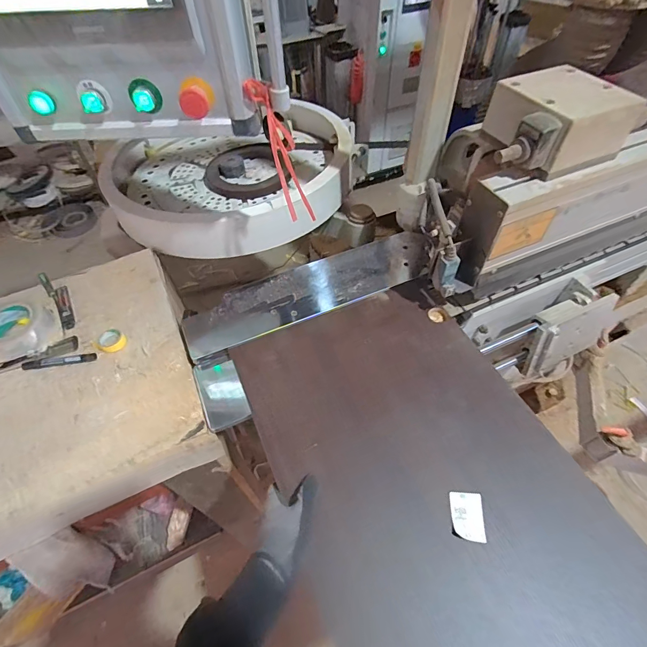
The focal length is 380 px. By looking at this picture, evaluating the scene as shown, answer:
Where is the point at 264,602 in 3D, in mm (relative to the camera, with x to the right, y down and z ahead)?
(-65, 312, 420)

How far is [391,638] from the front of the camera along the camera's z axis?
432 mm

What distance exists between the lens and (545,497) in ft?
1.716

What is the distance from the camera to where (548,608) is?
1.475 ft

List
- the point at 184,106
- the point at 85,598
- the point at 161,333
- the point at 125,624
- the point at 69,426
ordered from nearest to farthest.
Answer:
the point at 184,106
the point at 69,426
the point at 161,333
the point at 85,598
the point at 125,624

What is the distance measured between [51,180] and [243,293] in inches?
91.44

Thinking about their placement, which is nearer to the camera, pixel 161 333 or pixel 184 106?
pixel 184 106

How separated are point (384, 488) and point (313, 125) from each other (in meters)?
1.059

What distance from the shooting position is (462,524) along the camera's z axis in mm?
501

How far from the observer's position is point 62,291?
0.804 meters

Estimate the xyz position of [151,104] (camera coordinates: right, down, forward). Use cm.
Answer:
(-24.1, -30.7, 52.6)

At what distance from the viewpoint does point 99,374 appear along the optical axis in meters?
0.676

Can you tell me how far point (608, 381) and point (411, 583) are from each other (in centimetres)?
181.3

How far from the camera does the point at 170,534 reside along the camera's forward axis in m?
1.058

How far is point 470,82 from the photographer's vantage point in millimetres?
2244

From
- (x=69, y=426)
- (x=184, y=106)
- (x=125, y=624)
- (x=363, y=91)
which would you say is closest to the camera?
(x=184, y=106)

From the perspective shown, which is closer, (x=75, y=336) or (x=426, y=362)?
(x=426, y=362)

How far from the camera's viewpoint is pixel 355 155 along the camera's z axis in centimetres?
103.8

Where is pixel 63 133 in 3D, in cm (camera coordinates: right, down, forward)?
(-39.2, -28.6, 56.6)

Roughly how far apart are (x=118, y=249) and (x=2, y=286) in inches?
61.46

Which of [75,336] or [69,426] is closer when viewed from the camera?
[69,426]

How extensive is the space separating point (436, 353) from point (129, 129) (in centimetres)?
60.4

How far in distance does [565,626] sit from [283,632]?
1044mm
